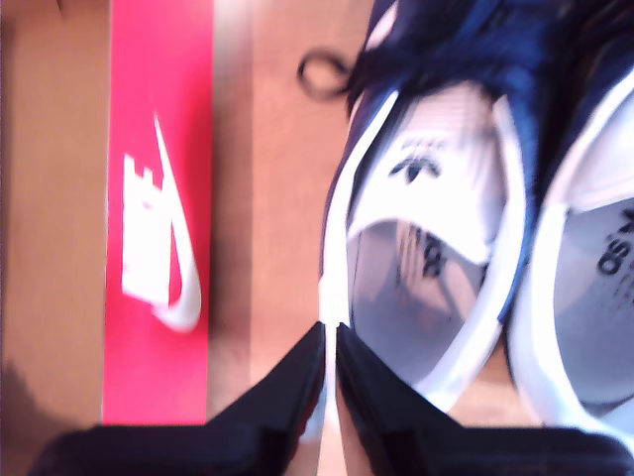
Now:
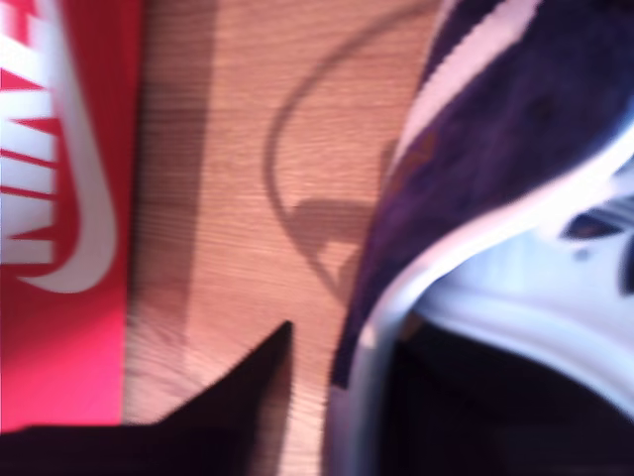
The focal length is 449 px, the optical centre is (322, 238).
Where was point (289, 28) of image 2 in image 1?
[288, 163]
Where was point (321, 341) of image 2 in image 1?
hidden
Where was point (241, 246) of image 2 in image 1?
[275, 282]
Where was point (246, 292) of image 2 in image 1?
[280, 311]
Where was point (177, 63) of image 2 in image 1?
[235, 191]
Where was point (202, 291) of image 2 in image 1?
[254, 317]
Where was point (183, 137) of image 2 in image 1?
[240, 227]
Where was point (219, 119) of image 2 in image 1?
[258, 213]
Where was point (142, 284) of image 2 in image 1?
[218, 322]
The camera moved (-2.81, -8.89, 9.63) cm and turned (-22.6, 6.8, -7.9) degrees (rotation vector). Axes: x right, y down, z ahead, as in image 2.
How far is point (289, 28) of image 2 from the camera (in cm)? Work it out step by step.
Same point in image 1: (288, 163)
Lens distortion: small
Corrected for the turn = (288, 163) rotated by (22.6, -6.8, 7.9) degrees = (249, -56)
Shift in y = -56 - 28 = -84 px
Pixels from centre = -56 - 238 = -294 px
Depth = (focal length * move down - pixels from centre * move ahead) / shift = (449 * (-8.89) - (-294) * 9.63) / (-84) = (-3991.61 - (-2831.22)) / (-84) = -1160.39 / (-84) = 13.8 cm
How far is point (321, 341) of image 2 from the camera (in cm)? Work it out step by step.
Same point in image 1: hidden, so can't triangulate
Estimated depth ~ 16.4 cm
